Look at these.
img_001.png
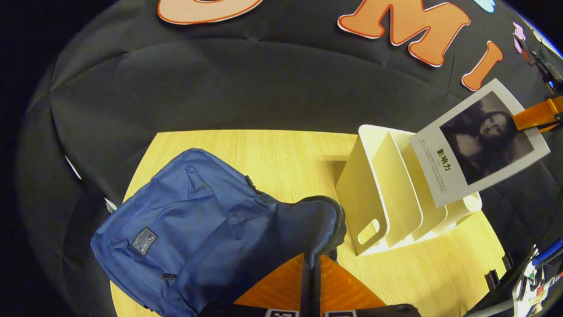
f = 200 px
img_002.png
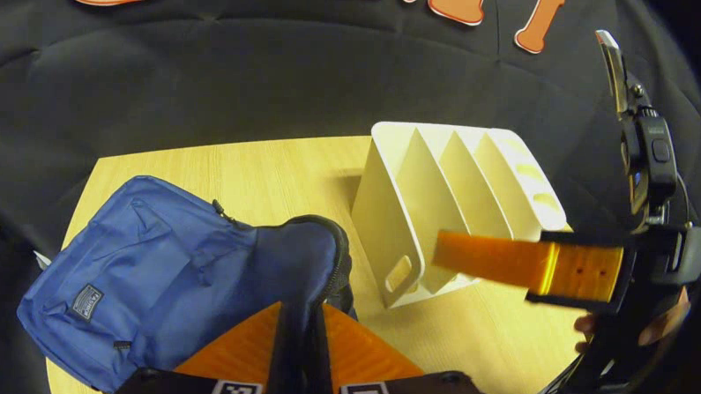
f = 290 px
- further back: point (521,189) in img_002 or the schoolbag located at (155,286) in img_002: Point (521,189) in img_002
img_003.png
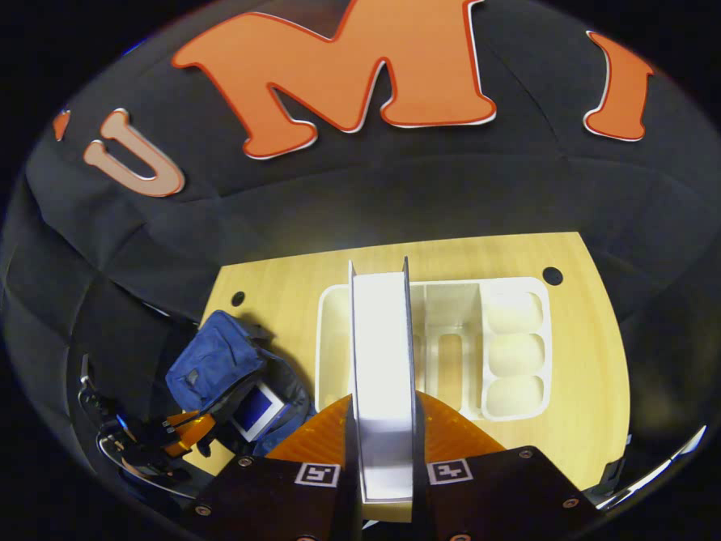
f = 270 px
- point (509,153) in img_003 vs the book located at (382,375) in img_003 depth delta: 20 centimeters
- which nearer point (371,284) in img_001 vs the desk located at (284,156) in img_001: Point (371,284) in img_001
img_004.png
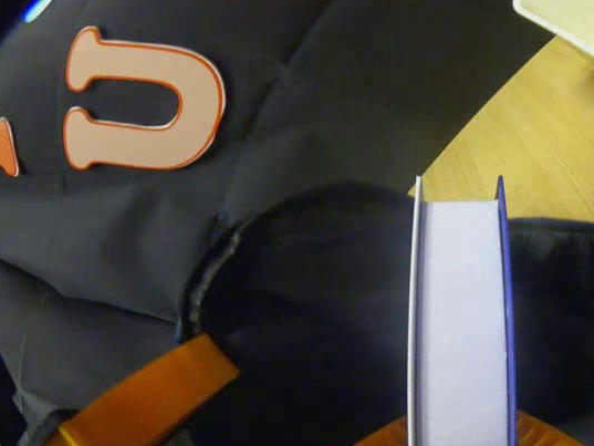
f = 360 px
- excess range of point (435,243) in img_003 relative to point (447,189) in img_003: 21 centimeters
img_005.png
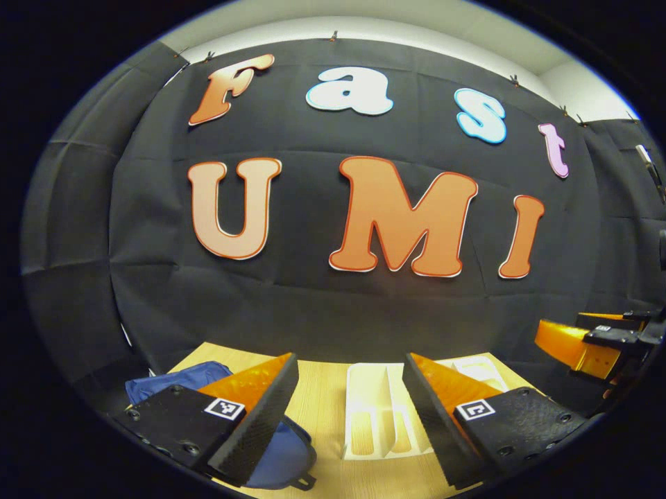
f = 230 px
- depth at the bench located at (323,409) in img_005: 44 centimeters
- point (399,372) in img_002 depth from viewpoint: 8 centimeters
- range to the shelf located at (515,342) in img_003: 31 centimeters
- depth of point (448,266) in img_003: 59 centimeters
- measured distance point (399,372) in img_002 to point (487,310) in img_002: 43 centimeters
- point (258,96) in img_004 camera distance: 50 centimeters
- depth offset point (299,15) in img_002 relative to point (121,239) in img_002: 11 centimeters
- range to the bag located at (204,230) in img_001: 27 centimeters
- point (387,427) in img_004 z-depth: 11 centimeters
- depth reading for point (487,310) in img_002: 41 centimeters
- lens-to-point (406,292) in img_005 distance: 57 centimeters
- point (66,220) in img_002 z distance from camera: 42 centimeters
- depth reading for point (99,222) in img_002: 25 centimeters
